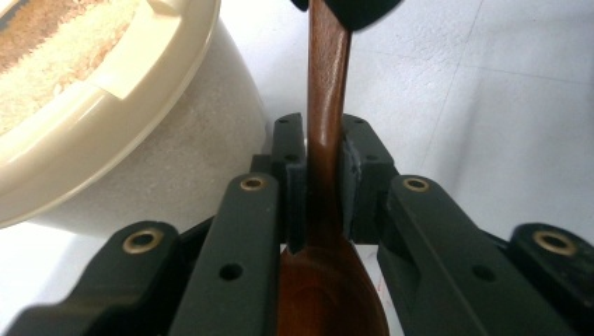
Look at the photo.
Looking at this photo, what's the depth of the cream rice container at (139, 140), in cm? 12 cm
Range to the dark brown wooden spoon at (327, 84), in cm? 10 cm
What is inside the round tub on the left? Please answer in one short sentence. Grains that look like rice are inside the tub.
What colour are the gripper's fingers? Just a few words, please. Black or very dark grey
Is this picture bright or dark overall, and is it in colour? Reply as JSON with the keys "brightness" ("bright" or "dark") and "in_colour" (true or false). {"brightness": "bright", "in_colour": true}
